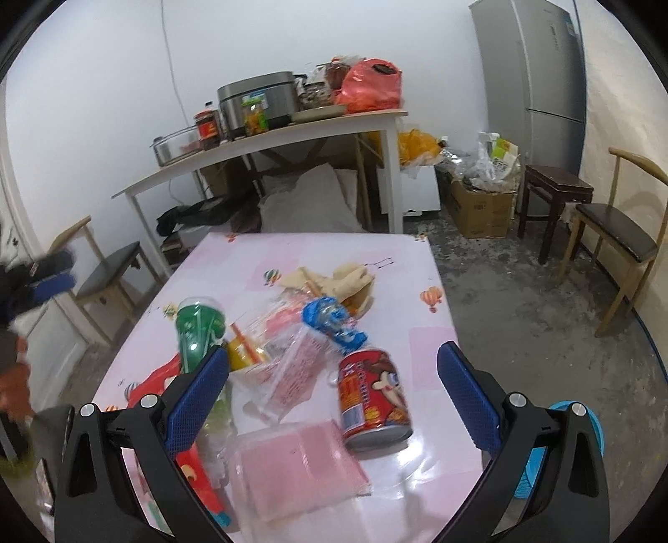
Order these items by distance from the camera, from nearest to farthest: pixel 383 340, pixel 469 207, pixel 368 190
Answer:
pixel 383 340, pixel 469 207, pixel 368 190

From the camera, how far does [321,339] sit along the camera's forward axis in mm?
298

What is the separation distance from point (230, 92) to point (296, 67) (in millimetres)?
1327

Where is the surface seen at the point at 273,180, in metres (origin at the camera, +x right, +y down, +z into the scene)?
(-0.319, -0.531, 1.338)

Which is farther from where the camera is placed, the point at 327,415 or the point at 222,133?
the point at 222,133

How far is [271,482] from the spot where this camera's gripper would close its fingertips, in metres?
0.148

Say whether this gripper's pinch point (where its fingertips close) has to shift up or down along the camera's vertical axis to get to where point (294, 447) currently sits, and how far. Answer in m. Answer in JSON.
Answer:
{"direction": "down", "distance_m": 0.107}

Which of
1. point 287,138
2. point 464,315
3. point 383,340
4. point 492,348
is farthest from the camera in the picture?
point 464,315

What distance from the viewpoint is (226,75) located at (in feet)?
4.983

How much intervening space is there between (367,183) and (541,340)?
49.44 inches

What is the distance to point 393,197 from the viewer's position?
0.754 m

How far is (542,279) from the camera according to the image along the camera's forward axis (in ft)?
3.051

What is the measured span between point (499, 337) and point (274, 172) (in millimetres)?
1643

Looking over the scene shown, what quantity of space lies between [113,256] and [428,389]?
1.568 metres

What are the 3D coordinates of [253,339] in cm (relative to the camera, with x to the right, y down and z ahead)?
(-10.1, 8.3, 31.6)

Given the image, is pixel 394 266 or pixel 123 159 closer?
pixel 394 266

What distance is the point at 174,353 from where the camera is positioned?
36.5 cm

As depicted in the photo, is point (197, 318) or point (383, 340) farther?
point (383, 340)

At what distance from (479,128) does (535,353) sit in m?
1.751

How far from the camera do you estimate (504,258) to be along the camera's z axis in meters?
1.109

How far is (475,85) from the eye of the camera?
4.366ft

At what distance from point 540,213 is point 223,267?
1832 millimetres

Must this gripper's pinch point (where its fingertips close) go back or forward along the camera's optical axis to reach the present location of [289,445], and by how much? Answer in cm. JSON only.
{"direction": "forward", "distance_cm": 5.1}

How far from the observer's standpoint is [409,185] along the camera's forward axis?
1479 mm

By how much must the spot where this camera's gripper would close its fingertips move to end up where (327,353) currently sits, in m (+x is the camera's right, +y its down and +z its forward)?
(-0.006, 0.058, 0.172)

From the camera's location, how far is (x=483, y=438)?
0.200ft

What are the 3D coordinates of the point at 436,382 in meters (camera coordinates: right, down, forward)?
(0.122, 0.124, 0.263)
